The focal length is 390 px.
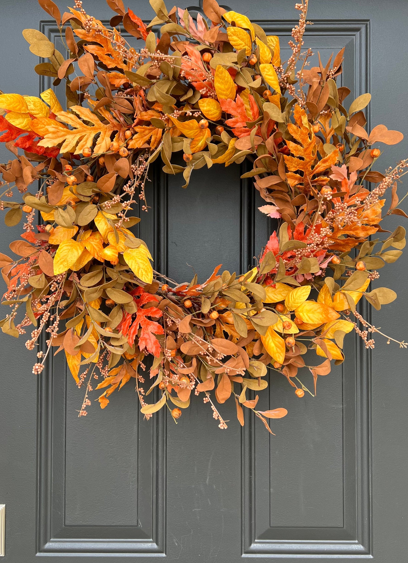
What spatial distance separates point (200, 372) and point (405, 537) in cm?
60

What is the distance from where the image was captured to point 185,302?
70cm

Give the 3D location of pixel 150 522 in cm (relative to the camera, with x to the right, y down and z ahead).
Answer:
(-11, 52, 84)

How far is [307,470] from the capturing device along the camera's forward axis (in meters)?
0.84

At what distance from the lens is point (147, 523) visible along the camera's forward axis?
838 mm

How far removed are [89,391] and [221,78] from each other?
2.20 feet

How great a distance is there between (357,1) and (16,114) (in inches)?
29.5

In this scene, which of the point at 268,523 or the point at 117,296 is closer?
the point at 117,296

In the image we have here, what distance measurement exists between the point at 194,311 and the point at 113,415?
0.32 metres

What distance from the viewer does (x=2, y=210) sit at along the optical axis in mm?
854

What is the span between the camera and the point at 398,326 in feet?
2.79

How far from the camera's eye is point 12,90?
843mm

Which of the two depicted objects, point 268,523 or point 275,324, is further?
point 268,523

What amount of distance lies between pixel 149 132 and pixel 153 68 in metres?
0.11

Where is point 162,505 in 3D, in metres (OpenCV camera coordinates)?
(-0.09, 0.48, 0.84)

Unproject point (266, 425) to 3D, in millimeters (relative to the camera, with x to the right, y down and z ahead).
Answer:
(116, 269, 725)

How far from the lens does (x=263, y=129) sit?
2.19 feet

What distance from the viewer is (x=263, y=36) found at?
2.25ft

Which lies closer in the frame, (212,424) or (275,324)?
(275,324)

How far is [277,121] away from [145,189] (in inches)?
12.6

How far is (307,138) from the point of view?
0.65 meters
